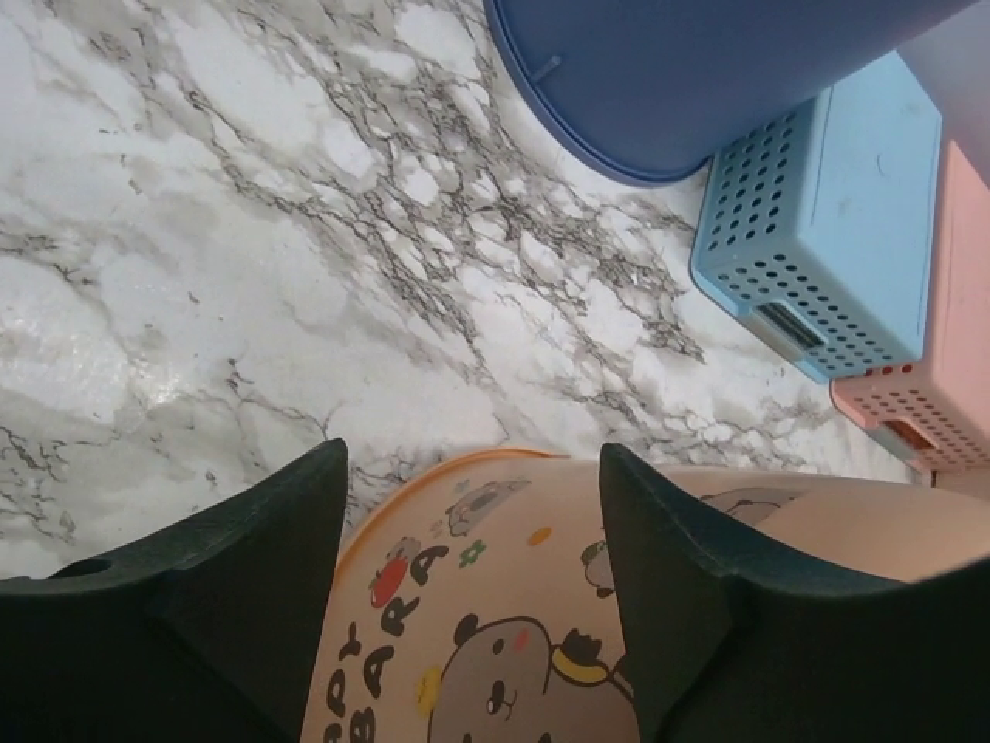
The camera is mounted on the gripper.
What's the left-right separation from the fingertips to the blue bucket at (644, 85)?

Right 9.4 cm

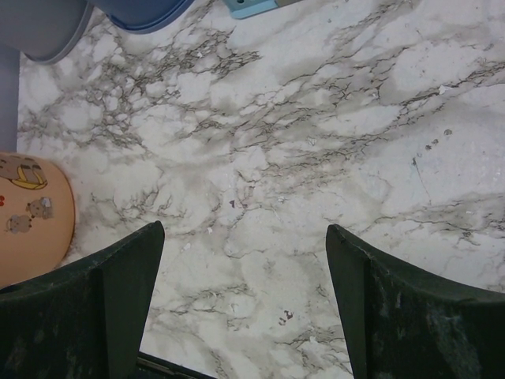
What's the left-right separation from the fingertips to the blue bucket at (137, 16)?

Left 15.1 cm

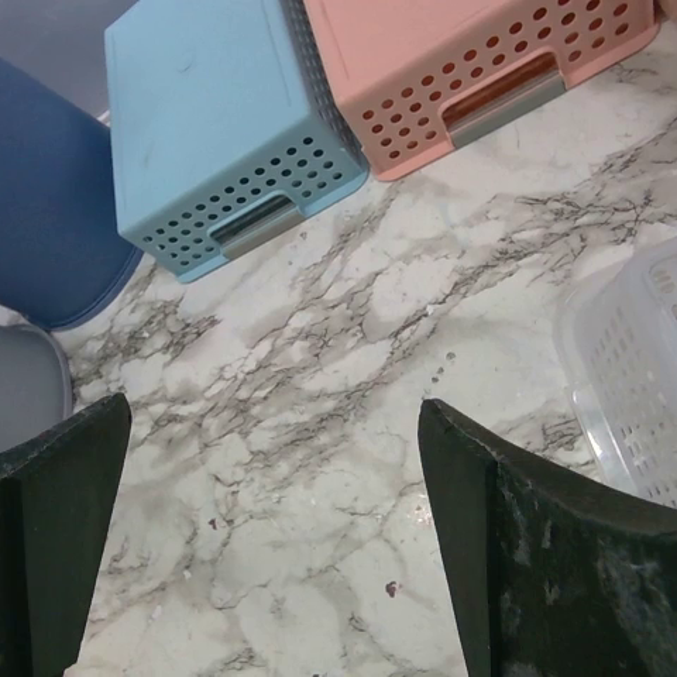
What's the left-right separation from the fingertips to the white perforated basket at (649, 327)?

Right 15.4 cm

